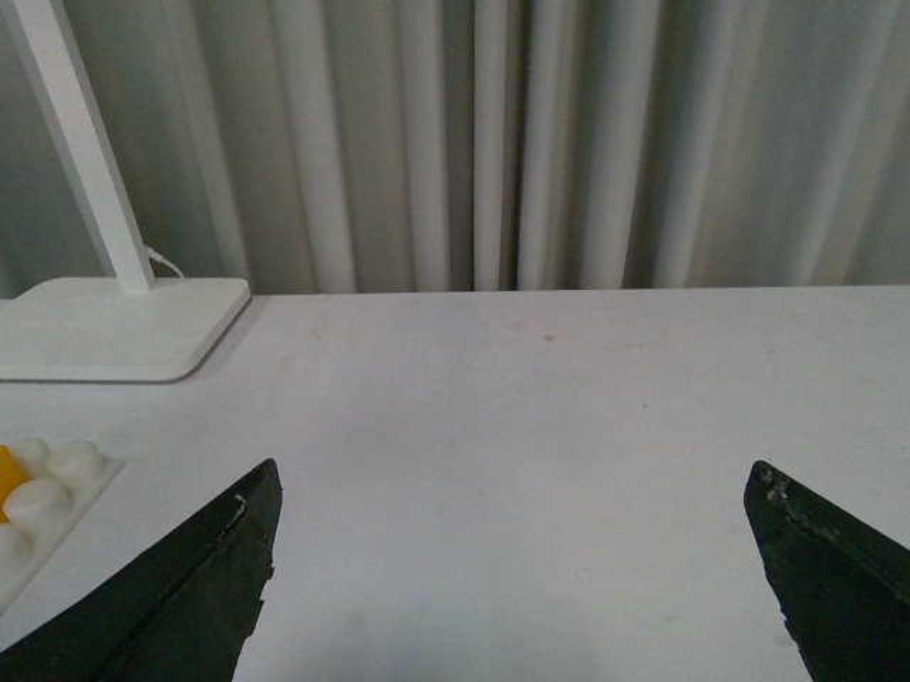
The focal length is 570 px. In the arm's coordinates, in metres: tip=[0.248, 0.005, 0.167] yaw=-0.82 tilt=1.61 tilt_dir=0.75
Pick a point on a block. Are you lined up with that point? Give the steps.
Block: pixel (9, 465)
Going straight down, the gripper lands: below the picture
Offset right in the picture ≈ -0.266 m
Offset up in the picture ≈ 0.173 m
Picture right, in the arm's axes = (cos(yaw), sin(yaw)) = (cos(-0.82), sin(-0.82)) = (0.682, -0.731)
Picture up, in the arm's axes = (-sin(yaw), cos(yaw)) = (0.731, 0.682)
Move = offset right × picture right + offset up × picture up = -0.266 × (0.682, -0.731) + 0.173 × (0.731, 0.682) = (-0.055, 0.312) m
Goal = tip + move = (0.248, 0.005) + (-0.055, 0.312) = (0.193, 0.317) m
Length of the move = √((-0.055)² + 0.312²) = 0.317 m
Lined up (within 0.02 m)? 0.317 ≥ 0.02, so no
